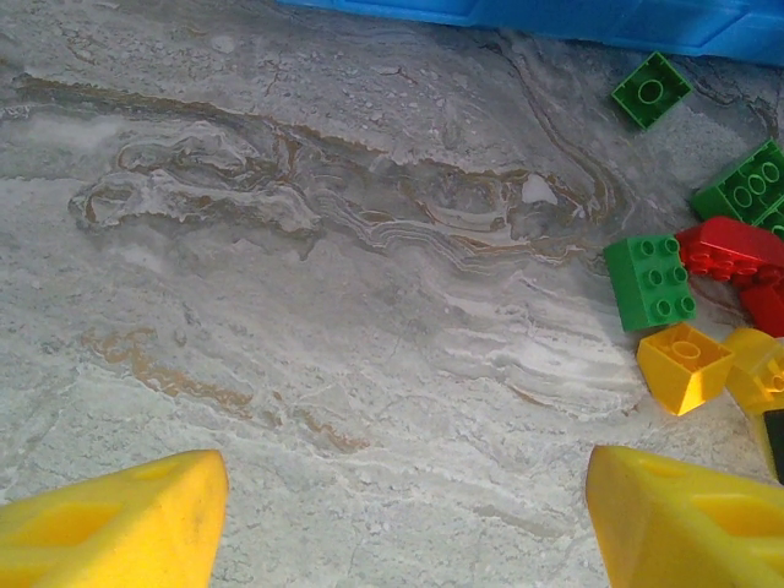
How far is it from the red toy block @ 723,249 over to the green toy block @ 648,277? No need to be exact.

About 47 millimetres.

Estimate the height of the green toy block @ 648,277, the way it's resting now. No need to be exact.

About 24 millimetres.

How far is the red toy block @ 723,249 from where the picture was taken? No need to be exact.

About 251 millimetres.

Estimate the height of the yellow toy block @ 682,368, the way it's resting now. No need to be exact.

About 29 millimetres.

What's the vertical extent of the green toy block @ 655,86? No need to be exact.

About 27 millimetres.

